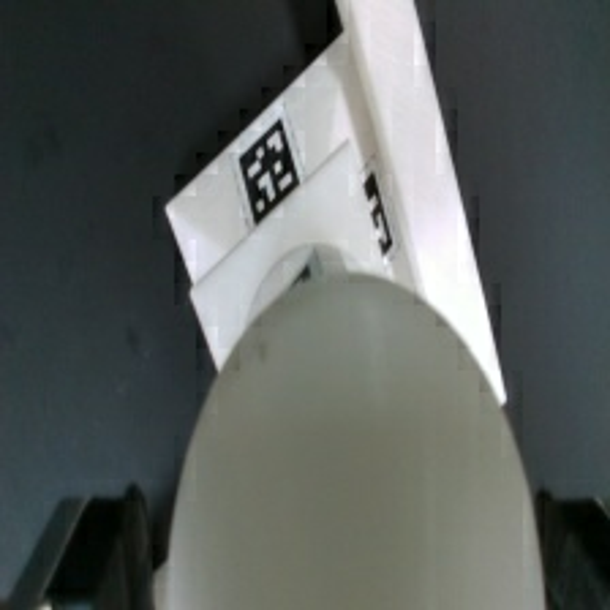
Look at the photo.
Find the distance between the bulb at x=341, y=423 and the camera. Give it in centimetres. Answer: It's about 6.6 centimetres away.
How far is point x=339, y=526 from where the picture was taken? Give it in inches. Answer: About 2.6 inches.
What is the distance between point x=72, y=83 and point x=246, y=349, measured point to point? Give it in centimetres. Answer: It's about 15.2 centimetres.
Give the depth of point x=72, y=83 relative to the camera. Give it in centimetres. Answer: 17.8 centimetres, roughly.
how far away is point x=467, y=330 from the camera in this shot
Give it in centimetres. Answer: 17.2 centimetres, roughly.
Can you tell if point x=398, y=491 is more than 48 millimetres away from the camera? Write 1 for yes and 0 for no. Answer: 1
